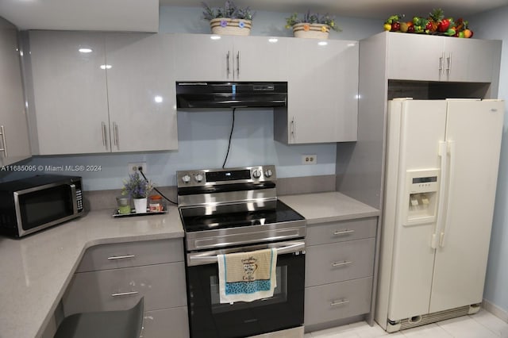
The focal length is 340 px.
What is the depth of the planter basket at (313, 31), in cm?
239.6
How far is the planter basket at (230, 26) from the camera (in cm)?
223.8
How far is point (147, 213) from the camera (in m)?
2.320
